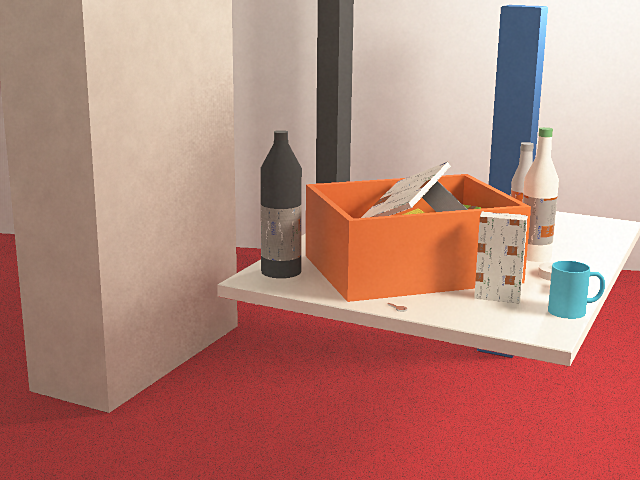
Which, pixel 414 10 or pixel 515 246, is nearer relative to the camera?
pixel 515 246

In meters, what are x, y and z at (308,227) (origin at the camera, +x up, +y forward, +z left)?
(0.028, 2.076, 0.026)

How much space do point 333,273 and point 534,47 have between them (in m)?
1.509

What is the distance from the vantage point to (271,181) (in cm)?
191.2

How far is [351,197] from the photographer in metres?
2.096

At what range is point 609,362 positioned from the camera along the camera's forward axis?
3.380 m

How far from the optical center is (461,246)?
188.8 cm

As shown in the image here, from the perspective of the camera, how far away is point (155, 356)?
10.371ft

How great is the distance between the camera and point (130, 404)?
3.031 metres

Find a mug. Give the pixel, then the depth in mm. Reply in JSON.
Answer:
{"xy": [571, 289], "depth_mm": 1758}

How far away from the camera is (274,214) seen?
6.338 ft

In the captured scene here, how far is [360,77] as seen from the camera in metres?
4.277

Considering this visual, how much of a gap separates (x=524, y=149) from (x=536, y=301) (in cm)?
50.0

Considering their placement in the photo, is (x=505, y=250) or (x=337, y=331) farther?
(x=337, y=331)

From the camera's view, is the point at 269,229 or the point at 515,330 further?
the point at 269,229

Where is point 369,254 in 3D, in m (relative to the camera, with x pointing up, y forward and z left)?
(-0.029, 1.830, -0.099)

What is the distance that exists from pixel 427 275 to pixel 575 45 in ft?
8.423

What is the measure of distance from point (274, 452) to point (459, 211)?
1.201 m
